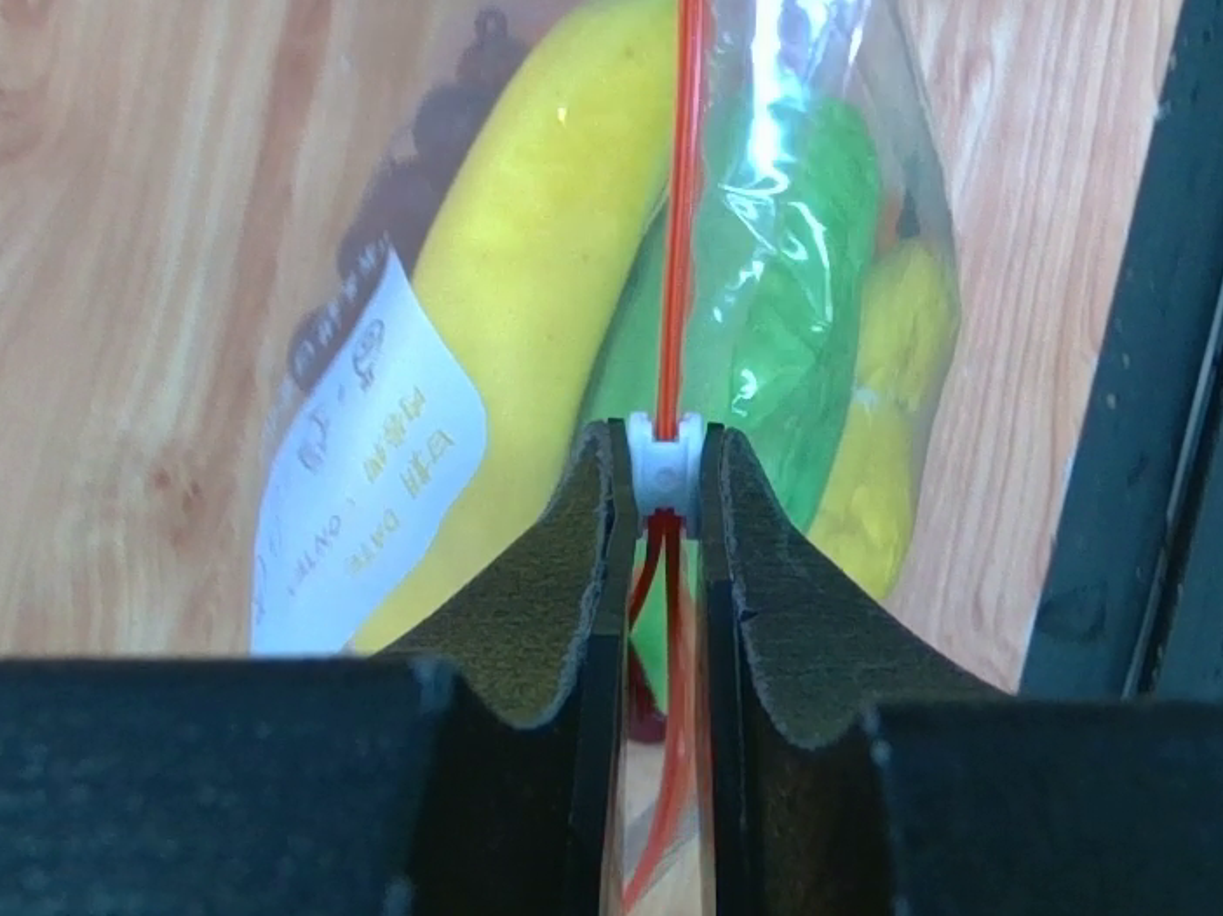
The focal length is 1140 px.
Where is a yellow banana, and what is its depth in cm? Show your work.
Location: (565, 173)
Opposite edges: (412, 279), (597, 346)
Span in pixels = √((597 - 412)² + (346 - 279)²) = 197 px
True span ≈ 3.3 cm
Depth = focal length · true span / span in pixels = 1140 · 3.3 / 197 = 19.1 cm
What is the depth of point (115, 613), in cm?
36.4
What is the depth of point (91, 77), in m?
0.363
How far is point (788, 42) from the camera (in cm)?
17.4
